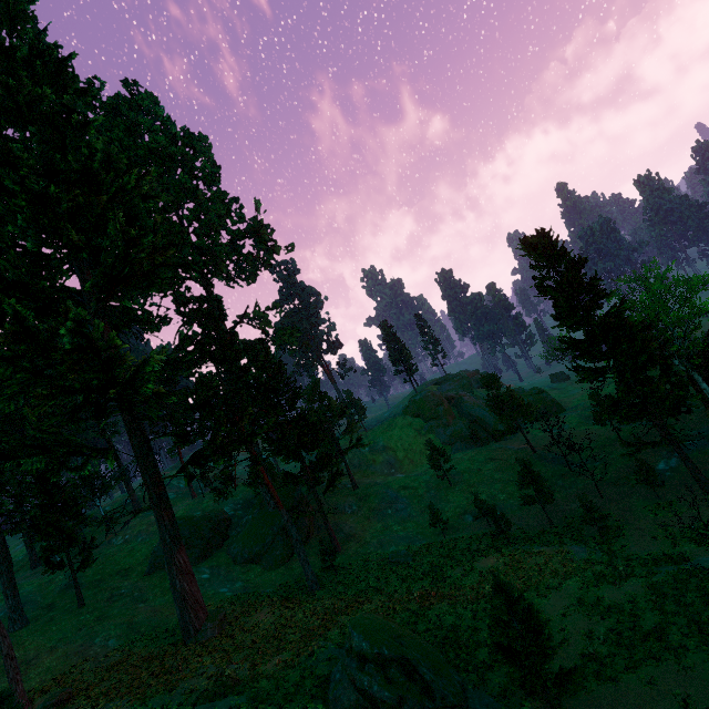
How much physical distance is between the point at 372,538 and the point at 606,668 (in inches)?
913

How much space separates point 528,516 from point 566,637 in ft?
52.4

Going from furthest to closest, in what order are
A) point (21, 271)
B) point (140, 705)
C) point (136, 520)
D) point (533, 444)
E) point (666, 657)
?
point (136, 520)
point (533, 444)
point (21, 271)
point (140, 705)
point (666, 657)

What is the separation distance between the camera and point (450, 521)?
38438mm

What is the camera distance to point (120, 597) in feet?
111

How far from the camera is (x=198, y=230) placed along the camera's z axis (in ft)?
128

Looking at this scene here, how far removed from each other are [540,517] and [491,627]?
69.8 ft

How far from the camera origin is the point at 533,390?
59.6m

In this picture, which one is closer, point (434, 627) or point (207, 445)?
point (434, 627)

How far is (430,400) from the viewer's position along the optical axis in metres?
59.5

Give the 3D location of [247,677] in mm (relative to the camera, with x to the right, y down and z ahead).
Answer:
(-5753, 17379, 19078)

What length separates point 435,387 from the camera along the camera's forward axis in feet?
237

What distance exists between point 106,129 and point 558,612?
216ft

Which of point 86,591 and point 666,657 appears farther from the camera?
point 86,591

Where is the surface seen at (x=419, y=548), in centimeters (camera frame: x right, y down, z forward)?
(615, 1844, 3362)

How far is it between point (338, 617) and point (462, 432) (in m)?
36.1

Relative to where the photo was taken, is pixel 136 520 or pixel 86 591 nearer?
pixel 86 591

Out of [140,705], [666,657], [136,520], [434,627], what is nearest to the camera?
[666,657]

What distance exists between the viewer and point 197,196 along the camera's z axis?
40.3 meters

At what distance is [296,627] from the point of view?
25125 millimetres

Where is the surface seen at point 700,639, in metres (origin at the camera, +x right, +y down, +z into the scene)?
(15.67, 12.91, 16.05)

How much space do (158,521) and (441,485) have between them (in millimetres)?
31342

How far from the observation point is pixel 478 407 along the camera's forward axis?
58.9 metres
